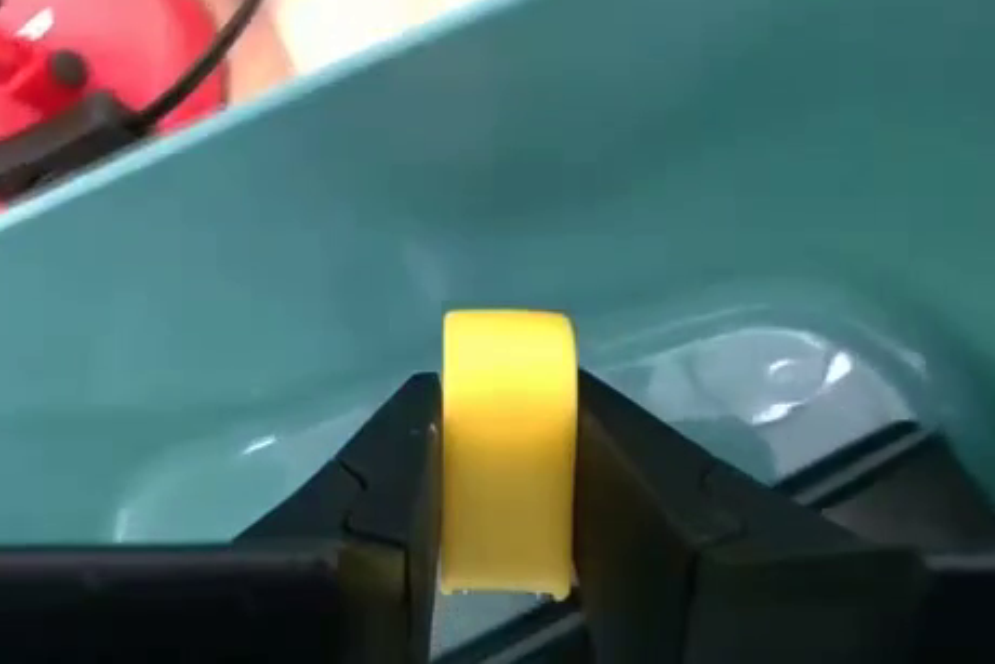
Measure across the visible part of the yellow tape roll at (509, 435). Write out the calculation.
Physical size ≈ 3.8 cm
Opposite edges: (507, 591), (510, 309)
Size in the image = √((510 − 507)² + (591 − 309)²) = 282 px
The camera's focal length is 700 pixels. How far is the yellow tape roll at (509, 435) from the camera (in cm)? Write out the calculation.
Depth = focal length × physical size / size in the image = 700 × 3.8 / 282 = 9.4 cm
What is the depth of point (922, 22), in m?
0.094
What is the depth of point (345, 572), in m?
0.037
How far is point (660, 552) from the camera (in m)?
0.065
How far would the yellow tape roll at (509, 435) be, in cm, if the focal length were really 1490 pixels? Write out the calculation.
Depth = focal length × physical size / size in the image = 1490 × 3.8 / 282 = 20.1 cm
